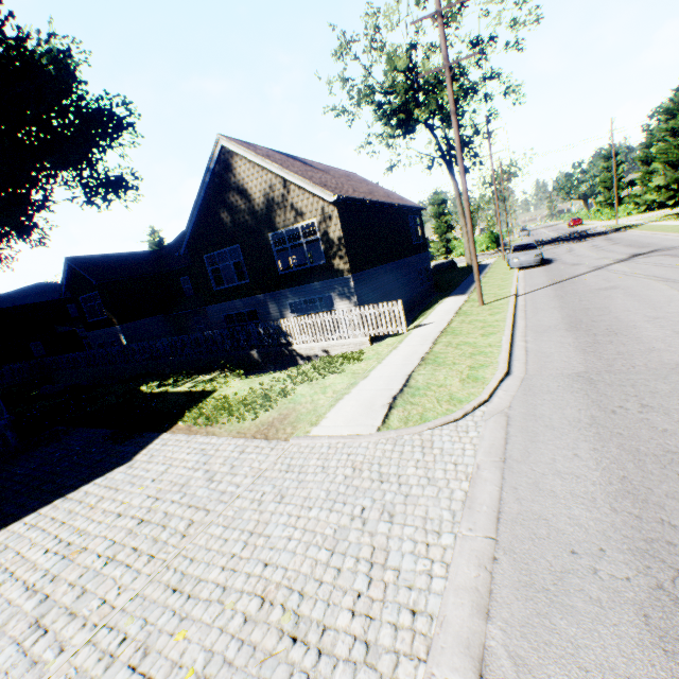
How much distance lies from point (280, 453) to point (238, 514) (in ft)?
4.89

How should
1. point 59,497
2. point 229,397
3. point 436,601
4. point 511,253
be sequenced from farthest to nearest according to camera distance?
point 511,253 → point 229,397 → point 59,497 → point 436,601

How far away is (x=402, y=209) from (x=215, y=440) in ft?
68.7

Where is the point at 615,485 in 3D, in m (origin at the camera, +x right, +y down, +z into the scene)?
(3.05, 1.61, 3.75)

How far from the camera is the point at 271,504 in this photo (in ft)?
15.7

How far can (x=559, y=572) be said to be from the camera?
9.73ft

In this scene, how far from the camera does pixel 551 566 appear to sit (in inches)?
120

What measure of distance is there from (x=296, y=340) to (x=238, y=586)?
39.5ft

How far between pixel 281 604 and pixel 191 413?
7303 millimetres

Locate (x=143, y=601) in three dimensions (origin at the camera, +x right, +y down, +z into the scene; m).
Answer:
(-2.15, 2.87, 3.72)

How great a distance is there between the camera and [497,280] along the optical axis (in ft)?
65.2

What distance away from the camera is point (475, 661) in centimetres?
249

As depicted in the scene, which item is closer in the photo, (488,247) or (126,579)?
(126,579)

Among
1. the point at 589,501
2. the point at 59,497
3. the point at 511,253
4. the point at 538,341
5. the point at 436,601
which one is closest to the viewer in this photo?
the point at 436,601

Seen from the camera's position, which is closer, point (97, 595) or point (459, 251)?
point (97, 595)

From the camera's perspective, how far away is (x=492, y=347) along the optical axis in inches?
347

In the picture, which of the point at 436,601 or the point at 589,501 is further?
the point at 589,501

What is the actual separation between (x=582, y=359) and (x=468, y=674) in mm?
6620

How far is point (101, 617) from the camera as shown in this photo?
12.0ft

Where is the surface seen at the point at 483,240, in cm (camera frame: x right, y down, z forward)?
(2095, -1445, 4947)

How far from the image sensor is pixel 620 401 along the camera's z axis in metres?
5.29

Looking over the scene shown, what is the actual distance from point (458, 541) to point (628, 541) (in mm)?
1484

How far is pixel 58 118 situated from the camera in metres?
25.9
